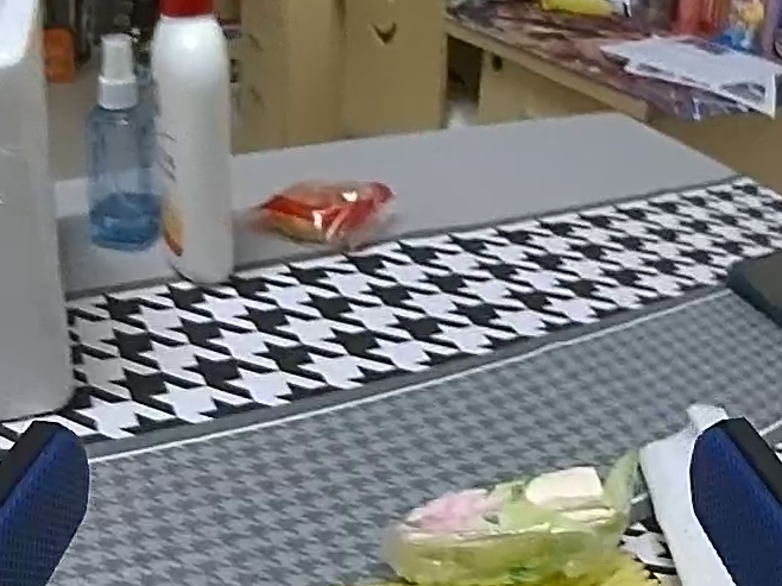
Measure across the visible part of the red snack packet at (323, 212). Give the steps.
True size ≈ 7.9 cm
Endpoints: (258, 211), (384, 214)
Size in the image = √((384 - 258)² + (214 - 211)²) = 126 px
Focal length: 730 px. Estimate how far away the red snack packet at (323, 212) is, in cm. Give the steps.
Depth = focal length × true size / size in the image = 730 × 7.9 / 126 = 45.8 cm
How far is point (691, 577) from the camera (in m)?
0.214
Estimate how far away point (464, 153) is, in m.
0.601
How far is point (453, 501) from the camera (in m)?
0.247
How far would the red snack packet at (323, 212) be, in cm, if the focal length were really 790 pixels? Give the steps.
Depth = focal length × true size / size in the image = 790 × 7.9 / 126 = 49.5 cm
